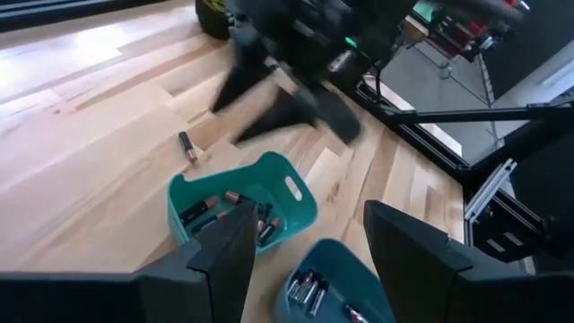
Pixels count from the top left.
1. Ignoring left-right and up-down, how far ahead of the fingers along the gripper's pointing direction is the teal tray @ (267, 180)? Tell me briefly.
About 0.251 metres, forward only.
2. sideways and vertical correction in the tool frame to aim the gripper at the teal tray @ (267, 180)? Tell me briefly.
Move 0.039 metres left and 0.094 metres down.
